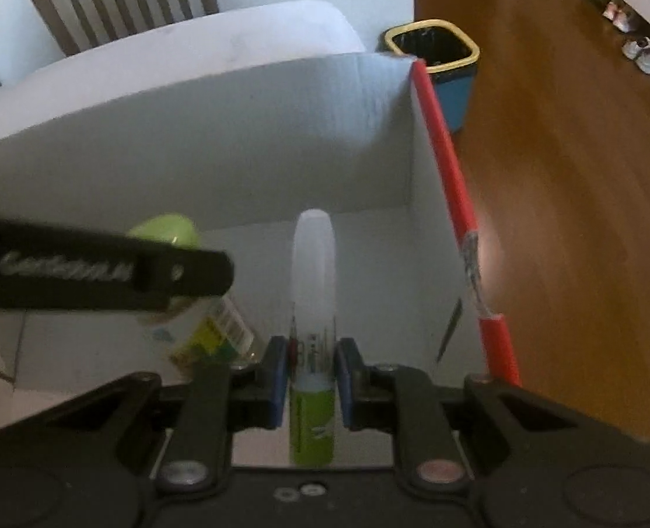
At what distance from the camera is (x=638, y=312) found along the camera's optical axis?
933mm

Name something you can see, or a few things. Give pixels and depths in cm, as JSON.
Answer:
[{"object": "white-capped green tube", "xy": [313, 308], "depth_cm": 12.9}]

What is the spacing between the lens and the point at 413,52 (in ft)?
3.92

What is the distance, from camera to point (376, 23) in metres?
1.12

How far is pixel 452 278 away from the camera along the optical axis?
15.6 cm

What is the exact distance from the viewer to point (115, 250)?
9.5cm

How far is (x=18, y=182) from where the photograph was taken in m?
0.21

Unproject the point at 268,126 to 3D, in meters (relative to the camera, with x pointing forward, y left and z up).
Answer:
(0.206, 0.028, 0.068)

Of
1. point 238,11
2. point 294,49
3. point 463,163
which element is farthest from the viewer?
point 463,163

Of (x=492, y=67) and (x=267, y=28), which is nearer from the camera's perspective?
(x=267, y=28)

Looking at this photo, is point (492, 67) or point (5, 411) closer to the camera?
point (5, 411)

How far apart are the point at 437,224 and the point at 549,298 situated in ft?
3.23

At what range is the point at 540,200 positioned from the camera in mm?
1139

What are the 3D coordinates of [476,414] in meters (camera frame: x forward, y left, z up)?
(0.081, -0.031, -0.031)

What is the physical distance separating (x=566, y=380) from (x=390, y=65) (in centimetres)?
97.1

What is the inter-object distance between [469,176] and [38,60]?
52.85 inches

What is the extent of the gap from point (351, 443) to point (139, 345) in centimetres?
13.4

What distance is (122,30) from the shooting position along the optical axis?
951 millimetres
